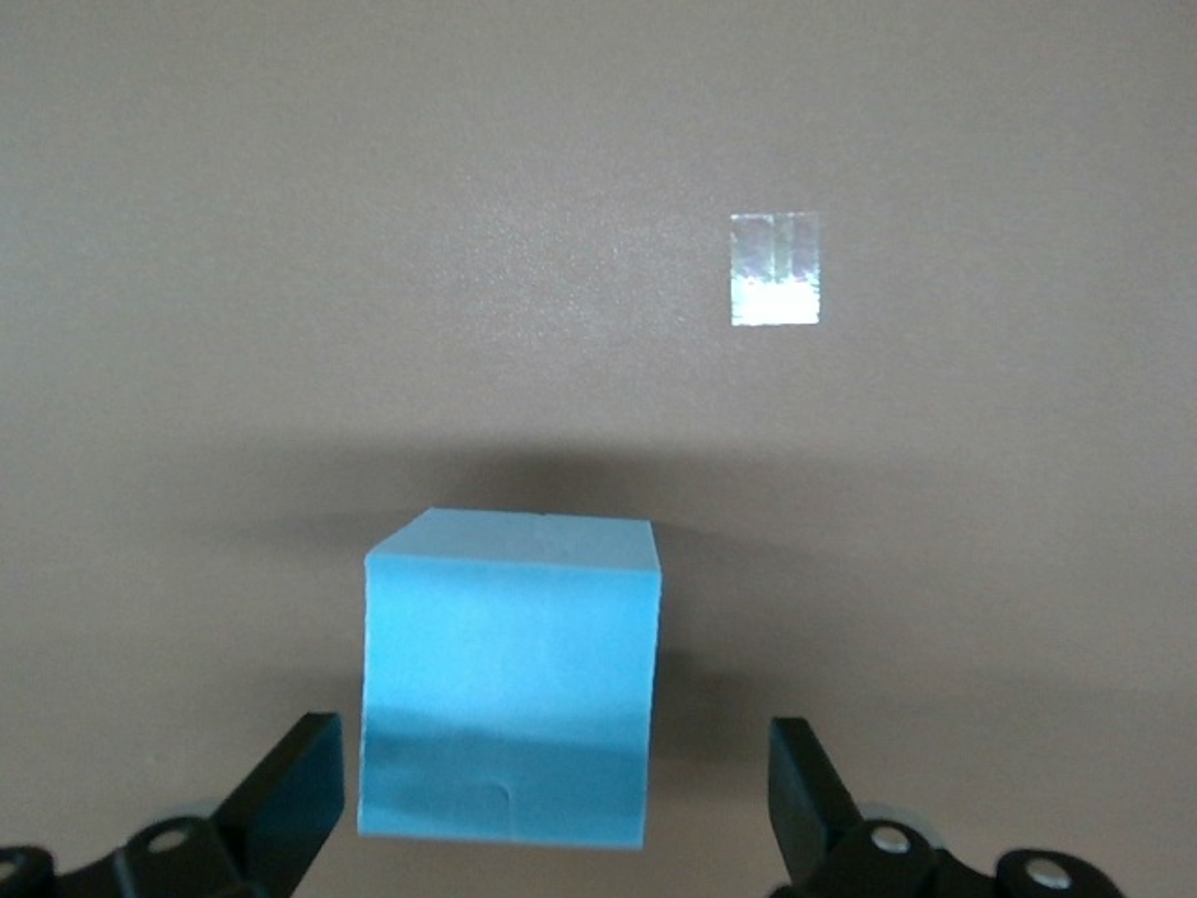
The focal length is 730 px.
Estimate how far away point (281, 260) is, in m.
0.203
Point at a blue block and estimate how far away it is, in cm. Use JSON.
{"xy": [513, 622], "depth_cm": 14.6}
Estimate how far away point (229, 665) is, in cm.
21.5
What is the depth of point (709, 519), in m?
0.211
